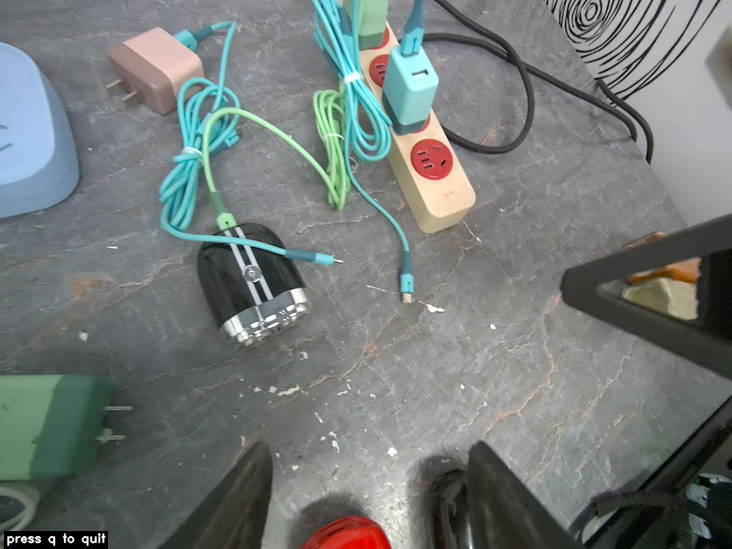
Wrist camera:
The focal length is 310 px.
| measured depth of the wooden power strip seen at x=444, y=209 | 248 millimetres |
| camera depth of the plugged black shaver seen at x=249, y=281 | 183 millimetres |
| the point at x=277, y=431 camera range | 190 millimetres |
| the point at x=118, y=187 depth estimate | 212 millimetres |
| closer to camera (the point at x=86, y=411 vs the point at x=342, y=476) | the point at x=86, y=411 |
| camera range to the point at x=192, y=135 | 222 millimetres |
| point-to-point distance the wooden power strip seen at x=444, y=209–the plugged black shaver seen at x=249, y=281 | 157 millimetres |
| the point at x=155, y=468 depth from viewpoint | 168 millimetres |
